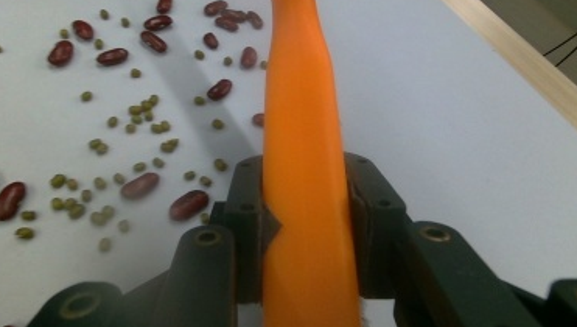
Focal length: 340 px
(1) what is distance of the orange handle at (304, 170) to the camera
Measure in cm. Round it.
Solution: 8 cm
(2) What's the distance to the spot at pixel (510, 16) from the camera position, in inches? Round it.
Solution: 46 in
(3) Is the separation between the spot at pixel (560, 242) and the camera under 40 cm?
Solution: yes
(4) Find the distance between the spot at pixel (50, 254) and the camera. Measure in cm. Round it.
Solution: 11 cm
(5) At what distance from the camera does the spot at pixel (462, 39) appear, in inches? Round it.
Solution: 11 in
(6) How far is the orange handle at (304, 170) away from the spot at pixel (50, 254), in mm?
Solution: 97 mm
